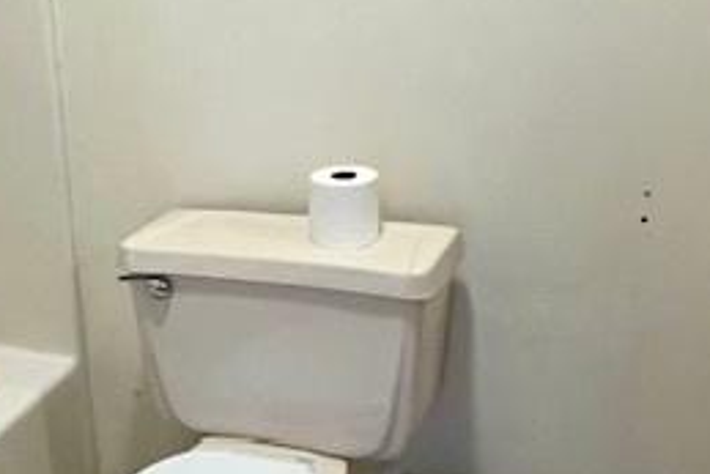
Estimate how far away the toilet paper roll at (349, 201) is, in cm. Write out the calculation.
Endpoints: (345, 164), (345, 248)
Actual size ≈ 12.8 cm
Apparent size = 248 − 164 = 84 px
Focal length ≈ 1180 px
Depth = focal length × actual size / apparent size = 1180 × 12.8 / 84 = 179.8 cm
